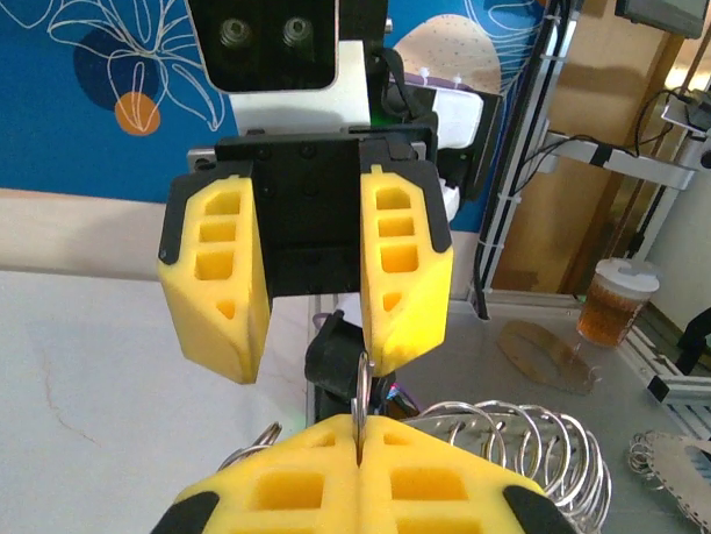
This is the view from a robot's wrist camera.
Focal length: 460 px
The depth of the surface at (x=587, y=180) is 94.0 cm.
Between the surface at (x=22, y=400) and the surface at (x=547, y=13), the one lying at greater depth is the surface at (x=547, y=13).
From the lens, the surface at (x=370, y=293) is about 12.2 cm away.
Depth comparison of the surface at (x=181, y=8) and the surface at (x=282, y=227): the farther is the surface at (x=181, y=8).
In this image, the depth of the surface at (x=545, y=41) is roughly 61.1 cm.
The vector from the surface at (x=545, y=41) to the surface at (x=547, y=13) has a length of 3.4 cm.
